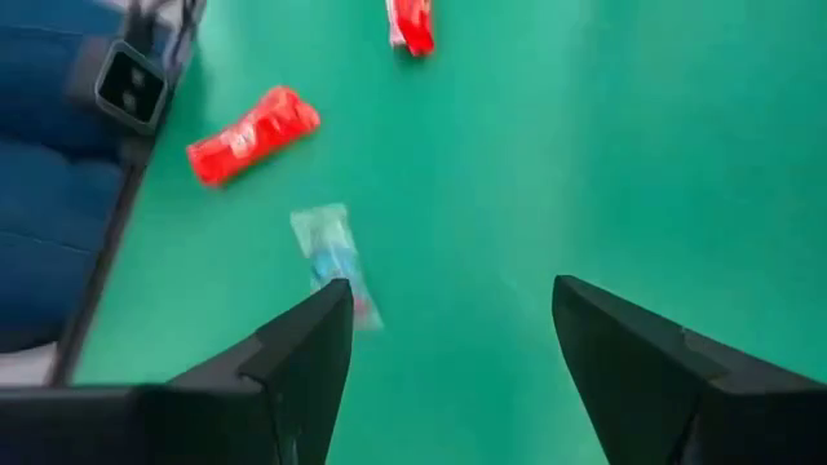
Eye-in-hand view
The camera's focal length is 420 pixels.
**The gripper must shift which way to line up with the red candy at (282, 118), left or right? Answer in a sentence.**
In the photo, the red candy at (282, 118) is found to the left of the gripper.

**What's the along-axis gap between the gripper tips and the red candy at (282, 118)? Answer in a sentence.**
Depth-wise, along the approach, the red candy at (282, 118) lies in front of the fingers by 182mm.

